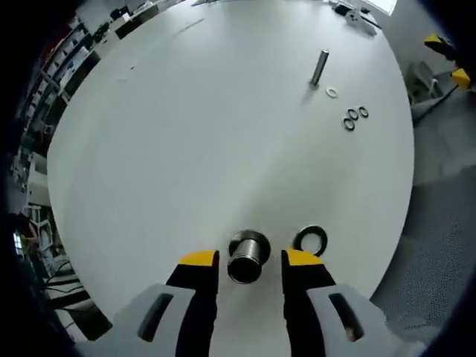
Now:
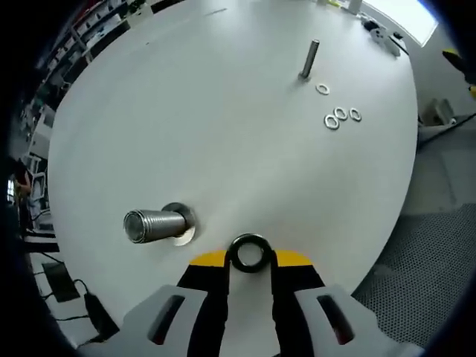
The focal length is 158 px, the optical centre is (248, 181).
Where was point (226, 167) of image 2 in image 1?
[274, 186]
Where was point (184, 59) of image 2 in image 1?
[186, 79]
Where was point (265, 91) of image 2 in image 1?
[285, 104]
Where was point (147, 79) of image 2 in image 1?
[151, 106]
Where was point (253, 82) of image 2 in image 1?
[271, 96]
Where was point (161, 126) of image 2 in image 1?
[190, 156]
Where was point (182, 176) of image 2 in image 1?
[233, 203]
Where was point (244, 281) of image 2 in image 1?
hidden
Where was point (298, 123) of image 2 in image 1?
[323, 132]
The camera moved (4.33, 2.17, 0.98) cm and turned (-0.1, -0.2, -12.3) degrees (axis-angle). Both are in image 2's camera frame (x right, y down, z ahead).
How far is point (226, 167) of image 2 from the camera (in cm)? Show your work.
Same point in image 1: (274, 186)
Lens distortion: small
Corrected for the turn = (274, 186) rotated by (0.1, 0.2, 12.3) degrees = (273, 191)
Parallax in x = 273 - 226 = 47 px
Pixels from centre = 273 - 248 = 25 px
Depth = (focal length * move right - pixels from centre * move ahead) / parallax = (158 * 4.33 - 25 * 0.98) / 47 = (684.14 - 24.5) / 47 = 659.64 / 47 = 14.0 cm
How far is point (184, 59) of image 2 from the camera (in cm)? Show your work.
Same point in image 1: (186, 79)
Lens distortion: too large to triangulate
Estimated depth ≈ 17.5 cm
